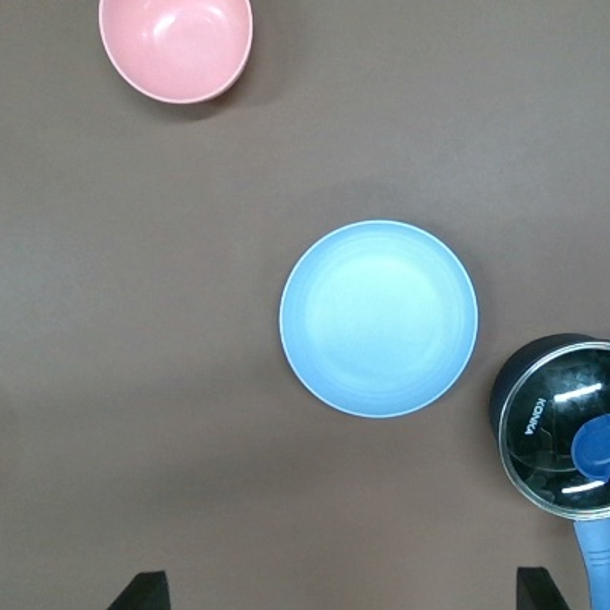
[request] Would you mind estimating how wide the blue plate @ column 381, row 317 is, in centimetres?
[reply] Somewhere near 20.1 centimetres.
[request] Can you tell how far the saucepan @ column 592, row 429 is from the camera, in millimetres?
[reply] Looks like 493 millimetres.
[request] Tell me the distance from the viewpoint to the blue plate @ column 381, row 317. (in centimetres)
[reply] Approximately 61.3 centimetres.
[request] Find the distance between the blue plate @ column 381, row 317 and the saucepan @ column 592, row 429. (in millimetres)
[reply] Approximately 239 millimetres.
